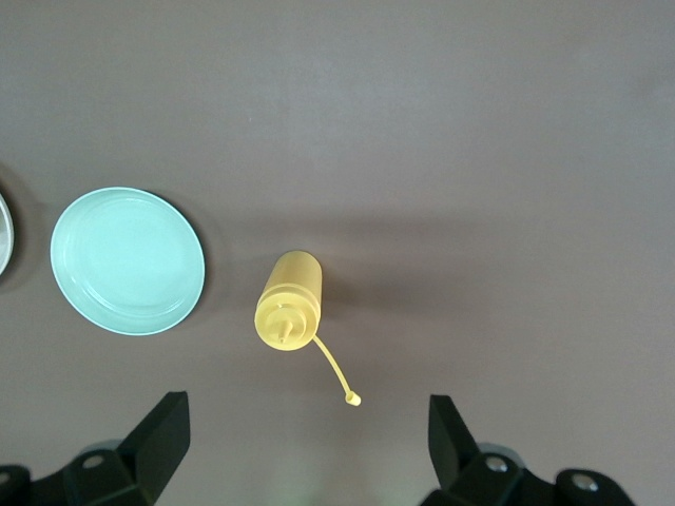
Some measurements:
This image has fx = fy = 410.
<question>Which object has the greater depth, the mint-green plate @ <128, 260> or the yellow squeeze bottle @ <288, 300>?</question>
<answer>the mint-green plate</answer>
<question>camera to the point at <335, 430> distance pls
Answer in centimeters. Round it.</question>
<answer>61 centimeters</answer>
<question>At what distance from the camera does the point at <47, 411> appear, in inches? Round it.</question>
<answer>24 inches</answer>
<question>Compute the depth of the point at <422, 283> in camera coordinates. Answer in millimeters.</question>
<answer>555 millimeters</answer>
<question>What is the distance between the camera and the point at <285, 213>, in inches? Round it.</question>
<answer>21 inches</answer>
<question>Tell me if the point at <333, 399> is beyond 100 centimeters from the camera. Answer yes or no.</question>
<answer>no</answer>
